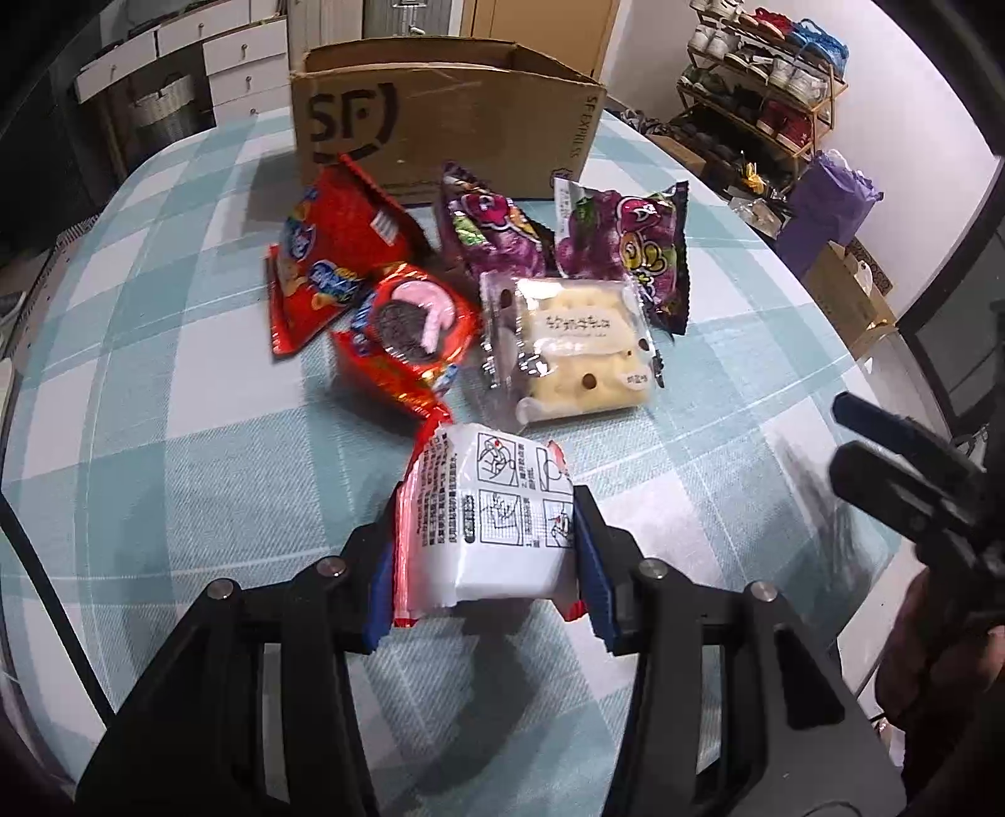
Q1. How wide is the red snack bag at column 406, row 341 where the fingers would close on it?
[1] 1.3 centimetres
[2] 3.0 centimetres
[3] 1.9 centimetres
[4] 4.6 centimetres
A1. 4

Q2. How much distance lies between the cardboard box at column 406, row 106 and the red snack bag at column 406, row 341, point to point?
[1] 32.1 centimetres
[2] 15.6 centimetres
A2. 2

Q3. Depth reading at the red snack bag at column 406, row 341?
[1] 9.3 centimetres
[2] 14.3 centimetres
A3. 2

